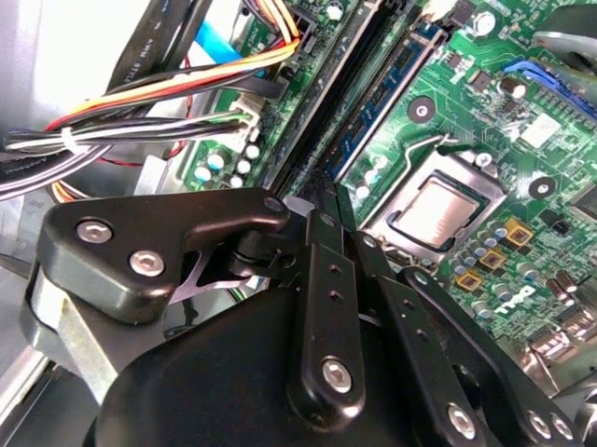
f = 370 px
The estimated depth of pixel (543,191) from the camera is 179 millimeters.
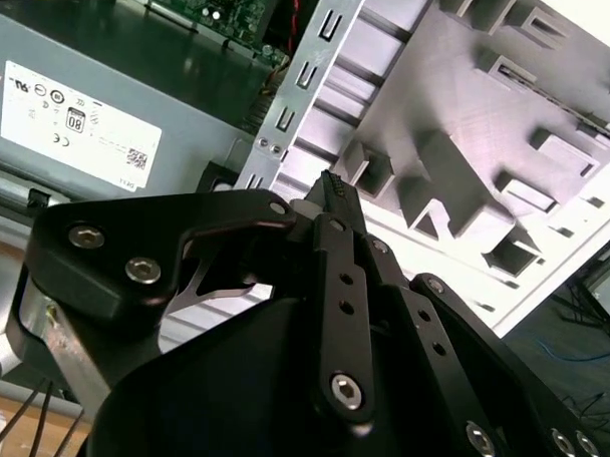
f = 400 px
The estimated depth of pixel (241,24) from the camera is 300 millimeters.
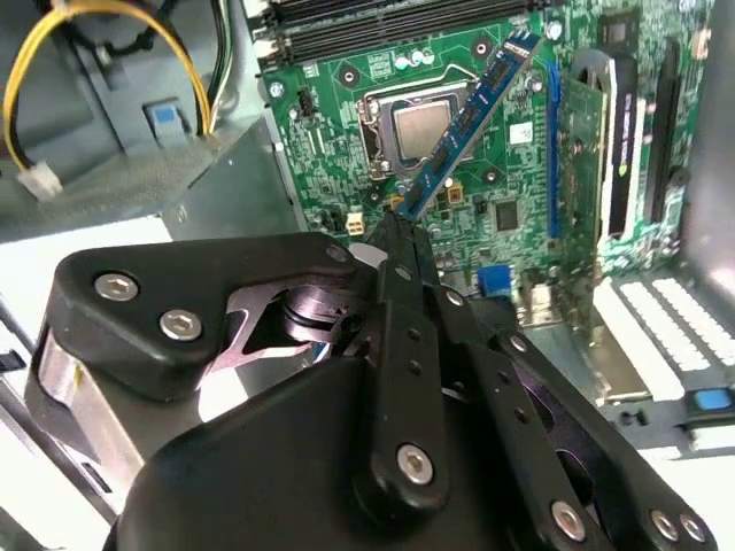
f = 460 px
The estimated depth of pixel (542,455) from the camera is 79 millimeters.
